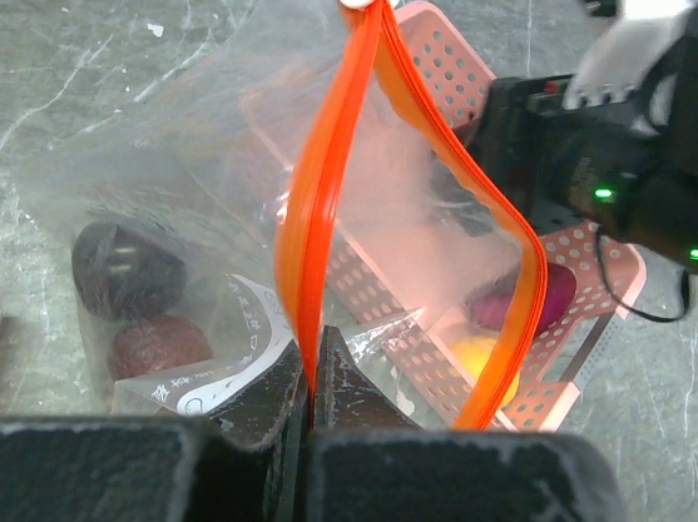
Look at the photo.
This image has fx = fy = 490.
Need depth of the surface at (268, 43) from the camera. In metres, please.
roughly 0.427 metres

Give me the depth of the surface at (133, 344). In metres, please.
roughly 0.307 metres

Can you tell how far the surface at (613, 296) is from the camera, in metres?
roughly 0.387 metres

